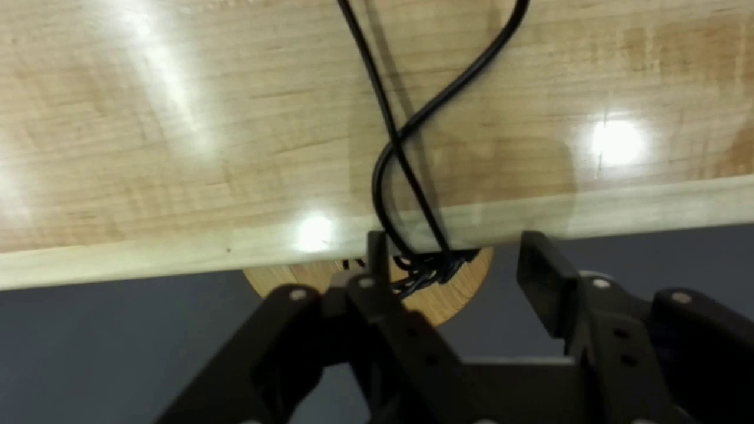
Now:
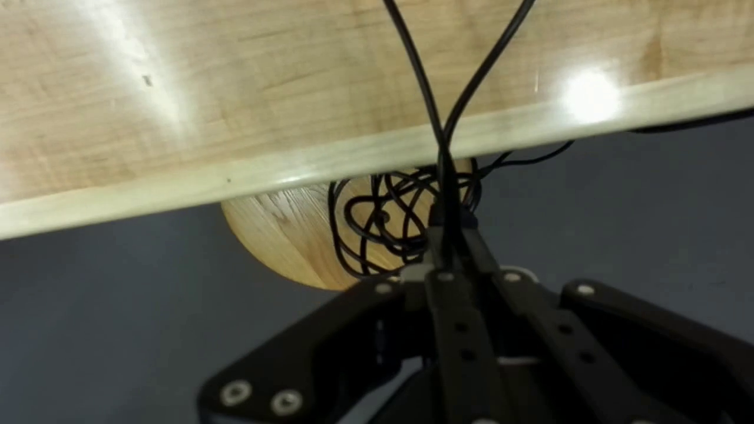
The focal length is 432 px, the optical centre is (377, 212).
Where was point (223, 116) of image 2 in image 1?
[226, 180]
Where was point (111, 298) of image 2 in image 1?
[120, 318]
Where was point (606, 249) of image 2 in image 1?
hidden
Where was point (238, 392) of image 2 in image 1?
on the gripper
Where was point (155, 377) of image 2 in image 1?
[155, 403]
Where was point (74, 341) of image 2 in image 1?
[79, 358]
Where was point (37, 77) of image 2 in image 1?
[25, 124]
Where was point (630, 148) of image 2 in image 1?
hidden
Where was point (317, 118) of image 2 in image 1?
[334, 188]
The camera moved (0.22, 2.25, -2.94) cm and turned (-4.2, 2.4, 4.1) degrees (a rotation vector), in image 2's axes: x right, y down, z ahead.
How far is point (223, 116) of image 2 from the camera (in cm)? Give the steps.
In image 1: (226, 180)
Lens distortion: small
Corrected for the turn = (226, 180) rotated by (4.2, -2.4, -4.1) degrees = (201, 159)
Shift in y = 159 − 116 = 43 px
Pixels from centre = 159 − 212 = -53 px
Depth = (focal length × move down − pixels from centre × move ahead) / shift = (432 × 2.25 − (-53) × (-2.94)) / 43 = (972 − 155.82) / 43 = 816.18 / 43 = 19.0 cm
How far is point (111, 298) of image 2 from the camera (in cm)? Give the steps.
In image 1: (120, 318)
Lens distortion: small
Corrected for the turn = (120, 318) rotated by (4.2, -2.4, -4.1) degrees = (107, 306)
Shift in y = 306 − 298 = 8 px, too small to triangulate
Depth ≈ 158.5 cm
